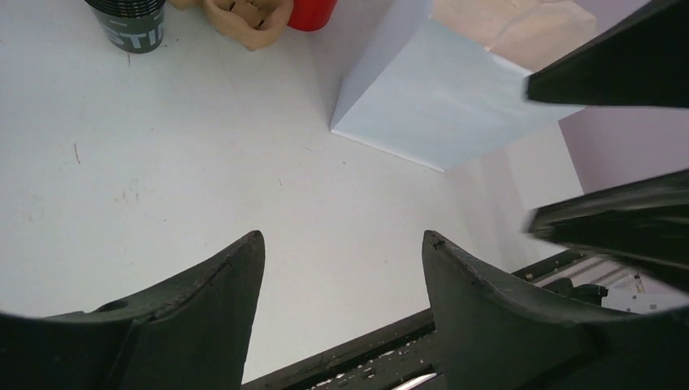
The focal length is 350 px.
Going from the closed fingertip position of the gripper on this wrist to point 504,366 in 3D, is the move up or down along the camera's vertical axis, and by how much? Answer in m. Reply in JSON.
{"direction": "down", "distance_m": 0.018}

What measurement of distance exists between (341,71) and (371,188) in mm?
200

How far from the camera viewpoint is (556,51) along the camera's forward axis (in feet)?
1.330

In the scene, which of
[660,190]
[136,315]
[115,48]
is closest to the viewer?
[136,315]

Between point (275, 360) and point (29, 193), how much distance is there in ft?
1.112

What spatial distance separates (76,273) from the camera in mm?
382

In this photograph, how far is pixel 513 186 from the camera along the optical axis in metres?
0.662

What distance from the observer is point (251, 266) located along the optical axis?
0.127 metres

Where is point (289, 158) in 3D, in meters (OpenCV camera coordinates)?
(-0.082, -0.055, 0.504)

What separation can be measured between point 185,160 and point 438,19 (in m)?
0.341

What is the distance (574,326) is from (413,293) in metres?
0.506

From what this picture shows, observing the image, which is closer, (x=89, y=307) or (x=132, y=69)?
(x=89, y=307)

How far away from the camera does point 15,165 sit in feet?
1.253

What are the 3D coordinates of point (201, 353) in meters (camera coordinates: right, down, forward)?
(-0.035, 0.038, 0.085)

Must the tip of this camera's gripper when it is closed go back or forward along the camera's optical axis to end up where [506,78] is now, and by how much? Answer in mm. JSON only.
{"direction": "forward", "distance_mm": 207}

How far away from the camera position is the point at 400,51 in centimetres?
34.5

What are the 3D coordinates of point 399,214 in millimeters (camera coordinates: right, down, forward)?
(84, 29, 554)

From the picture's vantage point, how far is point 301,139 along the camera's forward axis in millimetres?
517

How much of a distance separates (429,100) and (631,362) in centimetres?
40.2

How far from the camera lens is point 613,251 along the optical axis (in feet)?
0.399

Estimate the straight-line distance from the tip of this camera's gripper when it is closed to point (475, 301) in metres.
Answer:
0.071

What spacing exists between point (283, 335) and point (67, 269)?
0.257m

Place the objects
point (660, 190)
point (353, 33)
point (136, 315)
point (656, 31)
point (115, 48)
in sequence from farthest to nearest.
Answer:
point (353, 33) > point (115, 48) > point (656, 31) > point (660, 190) > point (136, 315)

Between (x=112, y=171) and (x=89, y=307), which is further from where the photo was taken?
(x=112, y=171)

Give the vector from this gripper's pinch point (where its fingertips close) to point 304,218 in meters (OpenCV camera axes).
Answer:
(-0.058, 0.014, 0.344)

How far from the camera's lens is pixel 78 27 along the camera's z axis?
1.426ft
